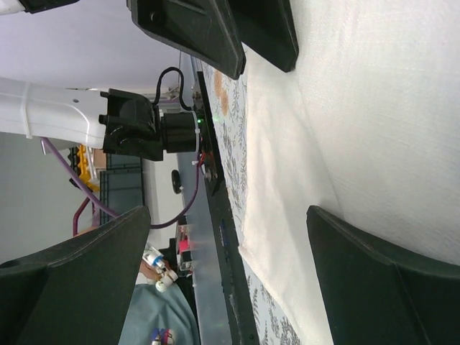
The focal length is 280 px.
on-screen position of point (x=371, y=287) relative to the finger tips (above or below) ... below
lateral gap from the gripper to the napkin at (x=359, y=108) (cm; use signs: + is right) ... 5.5
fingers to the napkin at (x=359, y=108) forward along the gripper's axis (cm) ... 1.5
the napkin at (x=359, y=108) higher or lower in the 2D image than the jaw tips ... higher
